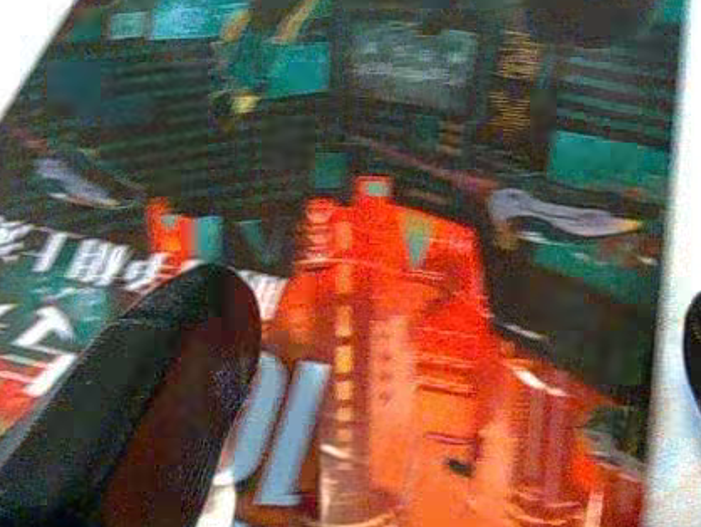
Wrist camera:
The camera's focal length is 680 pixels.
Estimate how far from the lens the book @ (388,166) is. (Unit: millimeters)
134 mm.
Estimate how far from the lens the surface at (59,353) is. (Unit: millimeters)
The surface at (59,353) sits about 127 mm away.
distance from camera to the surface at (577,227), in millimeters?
Its depth is about 120 mm.
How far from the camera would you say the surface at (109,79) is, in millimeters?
The surface at (109,79) sits about 161 mm away.
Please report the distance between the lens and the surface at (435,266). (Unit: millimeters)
123 mm, roughly.
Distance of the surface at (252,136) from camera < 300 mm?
Yes
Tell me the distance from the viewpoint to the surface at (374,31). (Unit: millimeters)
It's roughly 153 mm from the lens.
